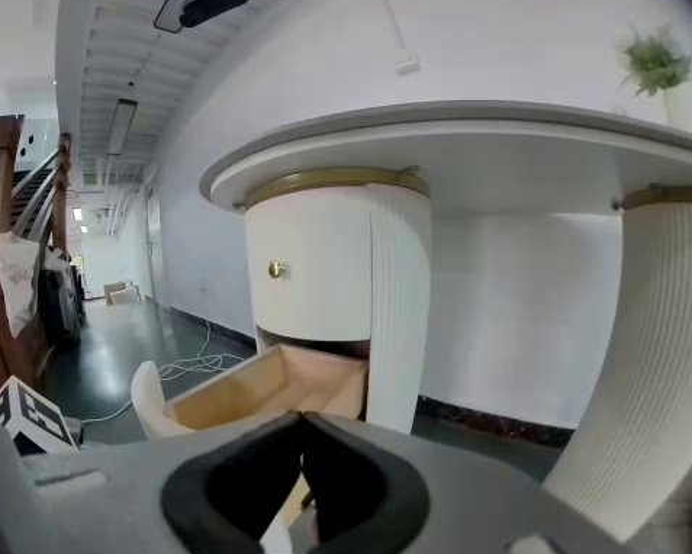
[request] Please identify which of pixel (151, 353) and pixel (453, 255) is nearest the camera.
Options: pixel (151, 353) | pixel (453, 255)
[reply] pixel (453, 255)
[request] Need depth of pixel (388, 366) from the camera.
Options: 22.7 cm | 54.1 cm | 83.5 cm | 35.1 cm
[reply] 35.1 cm
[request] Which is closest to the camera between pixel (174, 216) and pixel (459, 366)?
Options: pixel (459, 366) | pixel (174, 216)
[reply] pixel (459, 366)
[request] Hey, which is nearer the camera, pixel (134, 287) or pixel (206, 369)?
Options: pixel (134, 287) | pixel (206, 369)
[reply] pixel (206, 369)
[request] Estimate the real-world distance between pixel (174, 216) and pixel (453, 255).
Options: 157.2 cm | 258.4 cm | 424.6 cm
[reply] 258.4 cm
